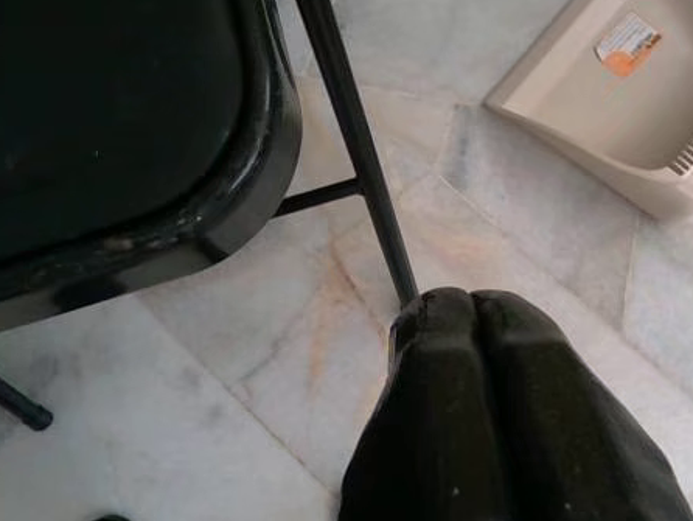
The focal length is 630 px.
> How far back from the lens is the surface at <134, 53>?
I'd say 25.8 cm.
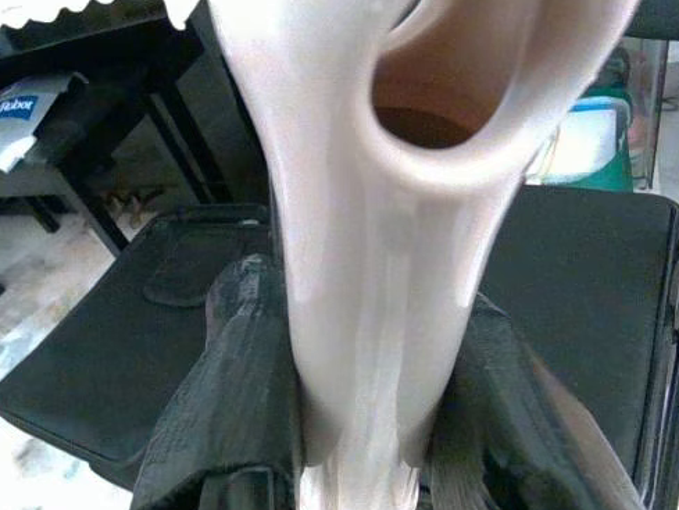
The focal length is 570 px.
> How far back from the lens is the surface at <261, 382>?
I'd say 6.3 cm.
